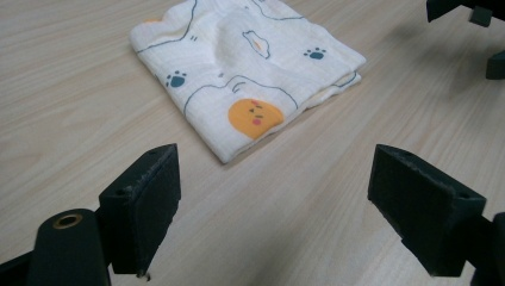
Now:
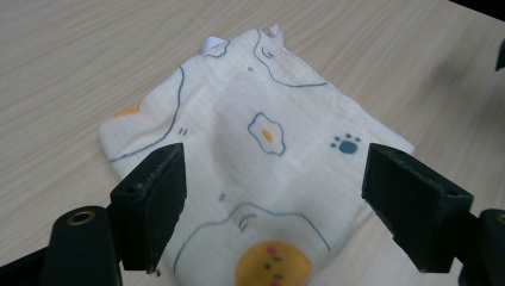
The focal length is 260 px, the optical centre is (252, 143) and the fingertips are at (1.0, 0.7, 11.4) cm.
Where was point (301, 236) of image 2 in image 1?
[278, 98]
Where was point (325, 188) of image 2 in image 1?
[298, 76]
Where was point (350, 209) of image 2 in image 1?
[315, 85]
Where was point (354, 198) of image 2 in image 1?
[318, 82]
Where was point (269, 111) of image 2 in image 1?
[259, 32]
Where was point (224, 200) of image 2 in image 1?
[222, 76]
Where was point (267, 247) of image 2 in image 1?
[252, 100]
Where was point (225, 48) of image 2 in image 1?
out of view
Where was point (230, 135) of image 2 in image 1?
[229, 36]
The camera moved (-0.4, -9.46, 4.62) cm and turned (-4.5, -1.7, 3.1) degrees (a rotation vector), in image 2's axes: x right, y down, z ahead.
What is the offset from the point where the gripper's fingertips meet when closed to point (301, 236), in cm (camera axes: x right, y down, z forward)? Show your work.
Same point in image 1: (278, 98)
Lens distortion: small
Without the rotation = (278, 98) rotated by (4.5, 1.7, -3.1) degrees = (283, 75)
Disparity in y = 75 - 236 = -161 px
Pixels from centre = 75 - 143 = -68 px
Depth = (focal length * move down - pixels from centre * move ahead) / disparity = (260 * (-9.46) - (-68) * 4.62) / (-161) = (-2459.6 - (-314.16)) / (-161) = -2145.44 / (-161) = 13.3 cm
Right of the camera = (x - centre x) * depth / focal length = (301 - 252) * 13.3 / 260 = 2.5 cm
Down from the camera = (y - centre y) * depth / focal length = (236 - 143) * 13.3 / 260 = 4.8 cm
From the fingertips = (right, down, depth) - fingertips = (2.5, 4.8, 13.3) - (1.0, 0.7, 11.4) = (1.5, 4.1, 1.9) cm
Is that point where the fingertips would close? no
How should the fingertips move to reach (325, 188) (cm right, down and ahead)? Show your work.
Same point in image 1: (298, 76)
Lens distortion: small
Without the rotation = (298, 76) rotated by (4.5, 1.7, -3.1) degrees = (303, 51)
Disparity in y = 51 - 188 = -137 px
Pixels from centre = 51 - 143 = -92 px
Depth = (focal length * move down - pixels from centre * move ahead) / disparity = (260 * (-9.46) - (-92) * 4.62) / (-137) = (-2459.6 - (-425.04)) / (-137) = -2034.56 / (-137) = 14.9 cm
Right of the camera = (x - centre x) * depth / focal length = (325 - 252) * 14.9 / 260 = 4.2 cm
Down from the camera = (y - centre y) * depth / focal length = (188 - 143) * 14.9 / 260 = 2.6 cm
From the fingertips = (right, down, depth) - fingertips = (4.2, 2.6, 14.9) - (1.0, 0.7, 11.4) = (3.2, 1.9, 3.5) cm
Is that point where the fingertips would close? no
